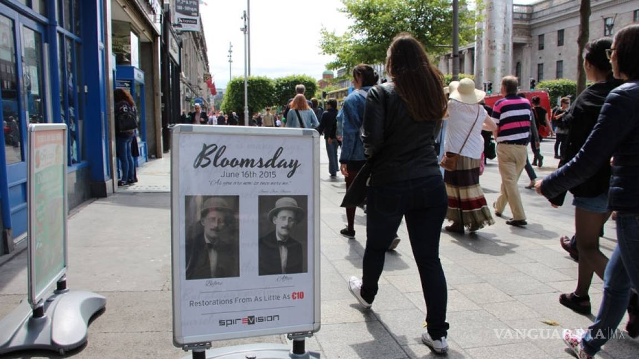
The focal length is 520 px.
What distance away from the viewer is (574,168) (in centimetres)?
279

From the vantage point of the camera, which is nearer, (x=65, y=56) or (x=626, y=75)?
(x=626, y=75)

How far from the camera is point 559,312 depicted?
12.5 ft

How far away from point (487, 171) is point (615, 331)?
1051 cm

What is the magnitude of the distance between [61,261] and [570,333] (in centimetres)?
331

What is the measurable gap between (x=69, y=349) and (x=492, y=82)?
32.9m

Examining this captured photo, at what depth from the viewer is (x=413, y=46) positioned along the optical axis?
10.6 feet

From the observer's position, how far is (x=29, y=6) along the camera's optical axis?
615 centimetres

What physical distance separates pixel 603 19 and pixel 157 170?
2043 inches

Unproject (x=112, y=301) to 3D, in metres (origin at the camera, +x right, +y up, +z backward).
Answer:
(-1.55, -0.91, -3.91)

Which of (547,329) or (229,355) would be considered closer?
(229,355)

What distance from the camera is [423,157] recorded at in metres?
3.18

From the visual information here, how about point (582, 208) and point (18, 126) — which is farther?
point (18, 126)

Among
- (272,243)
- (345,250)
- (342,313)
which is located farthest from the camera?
(345,250)

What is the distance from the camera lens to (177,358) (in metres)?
3.05

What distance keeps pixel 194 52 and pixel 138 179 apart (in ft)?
123

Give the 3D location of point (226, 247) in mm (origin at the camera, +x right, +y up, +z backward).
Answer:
(-446, -326, -2506)

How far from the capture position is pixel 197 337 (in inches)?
96.5

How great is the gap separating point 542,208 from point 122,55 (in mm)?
10792

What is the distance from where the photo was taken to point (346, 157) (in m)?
5.58

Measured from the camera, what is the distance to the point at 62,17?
290 inches

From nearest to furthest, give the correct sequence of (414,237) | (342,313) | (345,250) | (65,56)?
1. (414,237)
2. (342,313)
3. (345,250)
4. (65,56)

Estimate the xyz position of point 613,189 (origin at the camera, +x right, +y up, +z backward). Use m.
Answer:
(1.52, -0.05, -2.69)
